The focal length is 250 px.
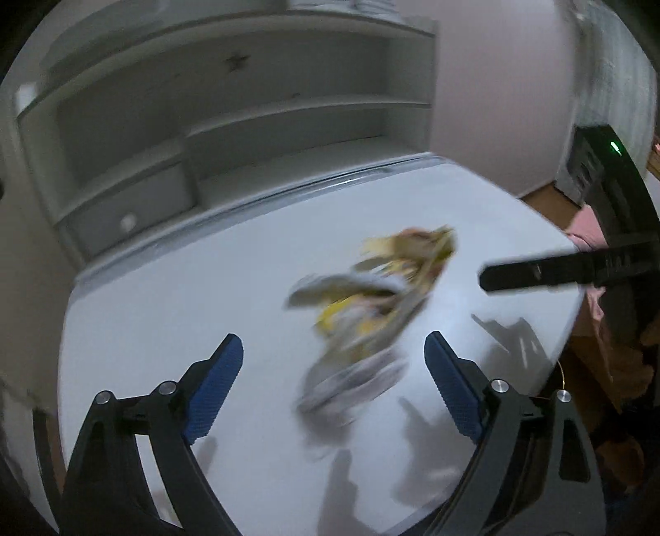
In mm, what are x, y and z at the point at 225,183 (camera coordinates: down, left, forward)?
(-164, 203, 440)

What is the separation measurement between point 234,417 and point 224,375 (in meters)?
0.108

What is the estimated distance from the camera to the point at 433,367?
0.100 m

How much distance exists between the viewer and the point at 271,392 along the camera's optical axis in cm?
18.0

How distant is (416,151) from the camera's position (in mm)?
546

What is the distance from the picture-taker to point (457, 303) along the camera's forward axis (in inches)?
9.38

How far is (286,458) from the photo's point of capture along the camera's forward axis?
0.143m

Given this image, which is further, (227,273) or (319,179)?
(319,179)

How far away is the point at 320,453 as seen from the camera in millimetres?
146

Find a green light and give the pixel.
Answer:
(616, 148)

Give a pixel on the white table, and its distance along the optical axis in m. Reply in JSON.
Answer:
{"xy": [173, 313], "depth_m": 0.233}

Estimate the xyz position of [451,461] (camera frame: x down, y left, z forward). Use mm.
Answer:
(143, -90, 131)

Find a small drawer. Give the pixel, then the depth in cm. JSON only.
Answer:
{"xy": [136, 206], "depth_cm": 29.1}

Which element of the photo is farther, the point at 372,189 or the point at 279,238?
the point at 372,189

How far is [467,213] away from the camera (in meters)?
0.359

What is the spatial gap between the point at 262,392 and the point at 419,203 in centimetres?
34.2

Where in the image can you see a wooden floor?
[549, 202]

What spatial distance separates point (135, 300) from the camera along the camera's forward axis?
0.243 metres

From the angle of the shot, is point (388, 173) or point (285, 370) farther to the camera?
point (388, 173)

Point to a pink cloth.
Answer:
(586, 231)

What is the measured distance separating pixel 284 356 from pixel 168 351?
4.67 inches

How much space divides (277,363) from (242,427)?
0.063 m
